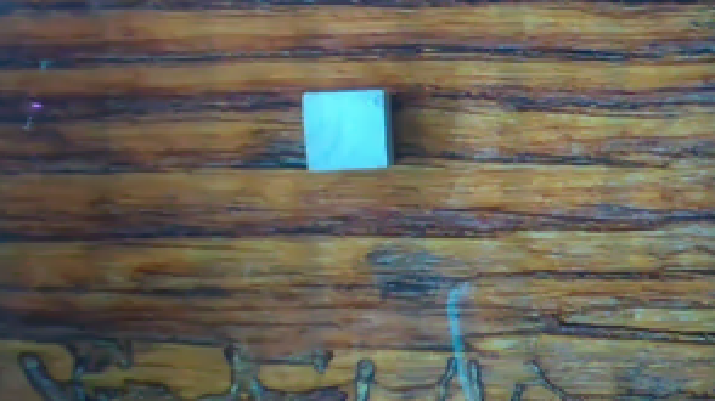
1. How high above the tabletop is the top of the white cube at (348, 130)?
26mm
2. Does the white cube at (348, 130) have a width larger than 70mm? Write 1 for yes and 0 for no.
0
